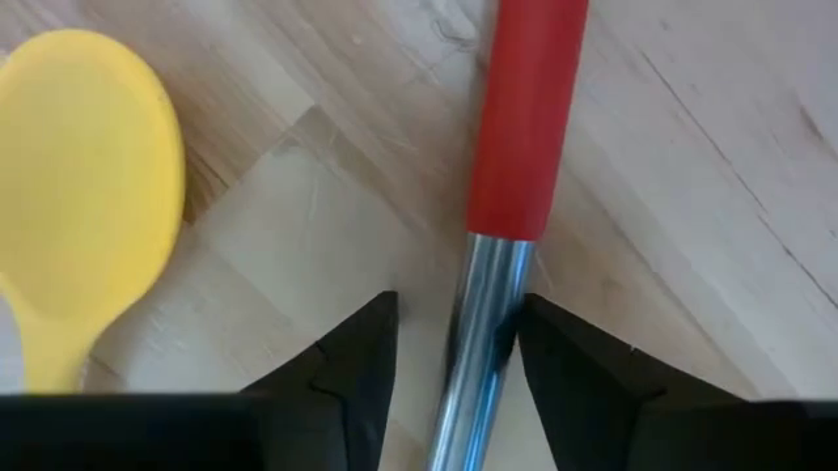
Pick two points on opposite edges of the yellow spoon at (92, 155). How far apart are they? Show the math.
Actual span ≈ 6.8 cm
Edge pixels: (92, 33), (92, 344)
Span in the image = 344 - 33 = 311 px
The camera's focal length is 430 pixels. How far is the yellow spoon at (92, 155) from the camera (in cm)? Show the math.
Depth = focal length * actual span / span in the image = 430 * 6.8 / 311 = 9.4 cm
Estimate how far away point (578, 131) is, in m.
0.104
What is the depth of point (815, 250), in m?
0.111
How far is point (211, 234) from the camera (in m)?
0.107
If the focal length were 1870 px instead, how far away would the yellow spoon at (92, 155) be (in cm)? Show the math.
Depth = focal length * actual span / span in the image = 1870 * 6.8 / 311 = 40.9 cm
